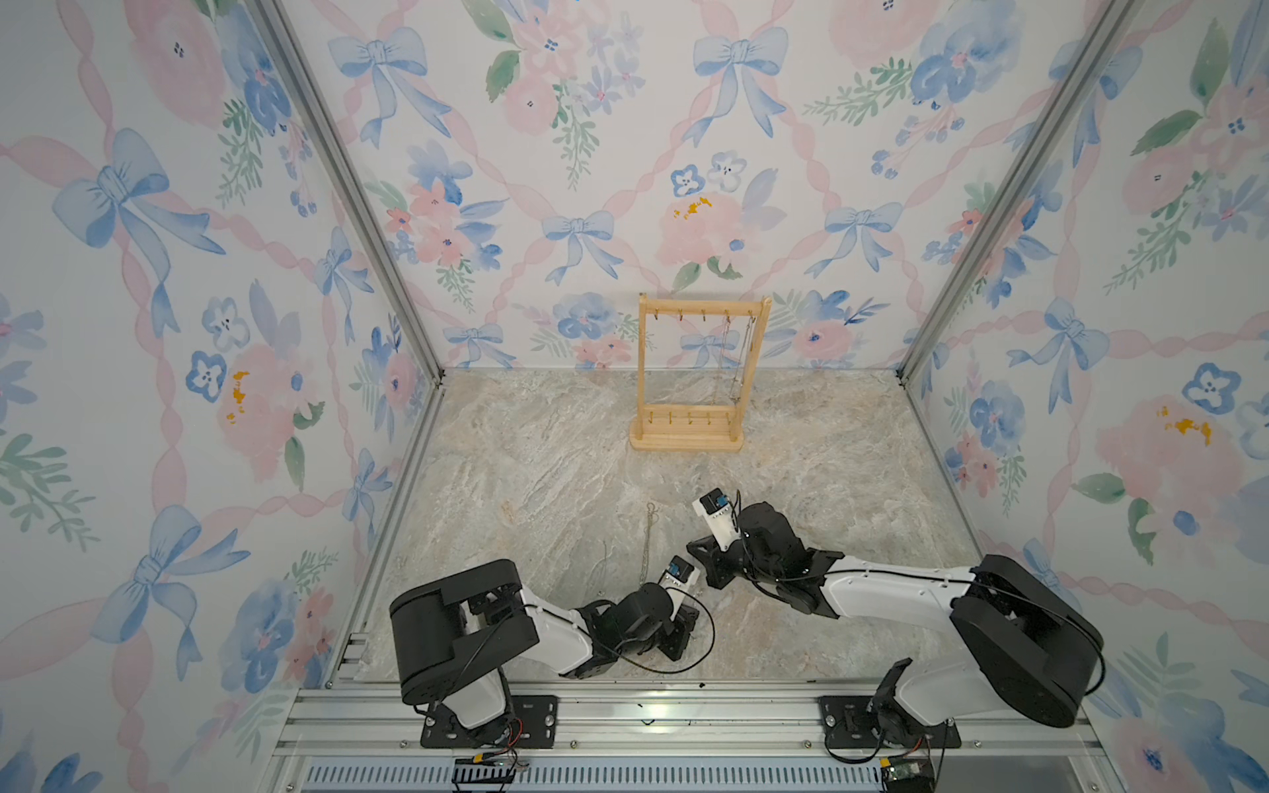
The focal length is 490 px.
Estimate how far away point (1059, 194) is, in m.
0.818
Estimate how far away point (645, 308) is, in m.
0.844
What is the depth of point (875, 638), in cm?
84.1
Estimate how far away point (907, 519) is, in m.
0.984
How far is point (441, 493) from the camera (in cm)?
101.5
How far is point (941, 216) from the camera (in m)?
0.956
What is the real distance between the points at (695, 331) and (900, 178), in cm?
49.9
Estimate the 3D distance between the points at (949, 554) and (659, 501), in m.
0.560
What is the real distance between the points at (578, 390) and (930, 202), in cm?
82.3
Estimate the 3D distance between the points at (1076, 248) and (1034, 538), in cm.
49.0
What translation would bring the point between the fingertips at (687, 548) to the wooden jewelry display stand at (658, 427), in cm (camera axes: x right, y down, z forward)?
-4.4, -21.2, 24.0
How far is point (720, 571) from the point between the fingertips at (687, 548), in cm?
10.7
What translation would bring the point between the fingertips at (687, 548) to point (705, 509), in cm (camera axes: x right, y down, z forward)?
2.1, -8.3, -8.3
